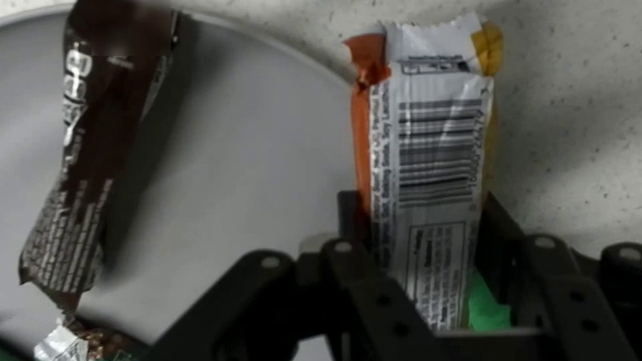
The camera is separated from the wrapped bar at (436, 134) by 140 millimeters.
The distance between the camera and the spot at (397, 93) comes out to 136 millimeters.
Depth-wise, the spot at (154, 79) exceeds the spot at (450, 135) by 26 millimeters.
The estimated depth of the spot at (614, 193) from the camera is 222 millimeters.
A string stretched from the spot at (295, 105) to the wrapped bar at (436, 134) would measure 73 millimeters.
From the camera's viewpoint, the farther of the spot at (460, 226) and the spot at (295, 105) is the spot at (295, 105).
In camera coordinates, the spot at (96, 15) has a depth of 157 millimeters.
